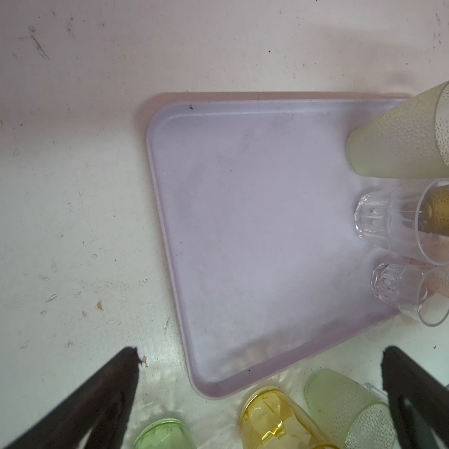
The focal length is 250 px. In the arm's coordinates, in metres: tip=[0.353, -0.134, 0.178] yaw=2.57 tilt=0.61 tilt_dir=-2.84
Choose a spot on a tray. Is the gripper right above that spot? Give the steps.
Tray: pixel (259, 188)
Going straight down, the gripper lands at: (189, 275)
Error right in the picture ≈ 0.073 m
Error up in the picture ≈ 0.081 m
Picture right, in the arm's axes = (cos(yaw), sin(yaw)) = (cos(2.57), sin(2.57)) = (-0.841, 0.541)
Picture up, in the arm's axes = (-sin(yaw), cos(yaw)) = (-0.541, -0.841)
Move = error right × picture right + error up × picture up = 0.073 × (-0.841, 0.541) + 0.081 × (-0.541, -0.841) = (-0.105, -0.029) m
Target = tip + move = (0.353, -0.134) + (-0.105, -0.029) = (0.248, -0.163) m
Distance to move = √((-0.105)² + (-0.029)²) = 0.109 m
Lined up (within 0.02 m)? 0.109 ≥ 0.02, so no
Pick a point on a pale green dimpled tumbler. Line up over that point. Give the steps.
Pale green dimpled tumbler: pixel (348, 412)
Going straight down, the gripper lands at: (189, 275)
Error right in the picture ≈ 0.142 m
Error up in the picture ≈ -0.128 m
Picture right, in the arm's axes = (cos(yaw), sin(yaw)) = (cos(2.57), sin(2.57)) = (-0.841, 0.541)
Picture up, in the arm's axes = (-sin(yaw), cos(yaw)) = (-0.541, -0.841)
Move = error right × picture right + error up × picture up = 0.142 × (-0.841, 0.541) + (-0.128) × (-0.541, -0.841) = (-0.050, 0.184) m
Target = tip + move = (0.353, -0.134) + (-0.050, 0.184) = (0.303, 0.050) m
Distance to move = √((-0.050)² + 0.184²) = 0.191 m
Already lined up (within 0.02 m)? 0.191 ≥ 0.02, so no
